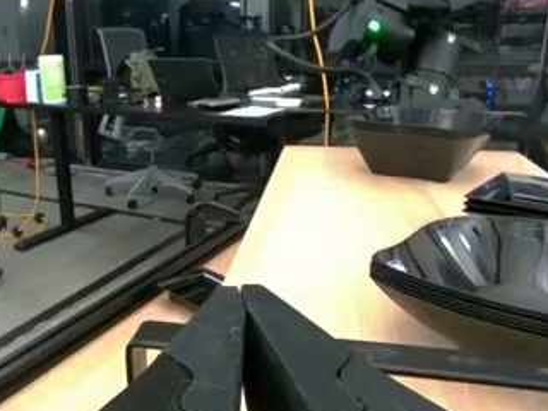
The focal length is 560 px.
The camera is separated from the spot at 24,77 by 259.1 centimetres.
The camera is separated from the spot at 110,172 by 438.8 centimetres.
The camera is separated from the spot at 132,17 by 399.9 centimetres.
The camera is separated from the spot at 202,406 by 6.0 centimetres.
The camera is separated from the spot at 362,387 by 6.6 centimetres.
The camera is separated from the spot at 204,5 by 390.4 centimetres.
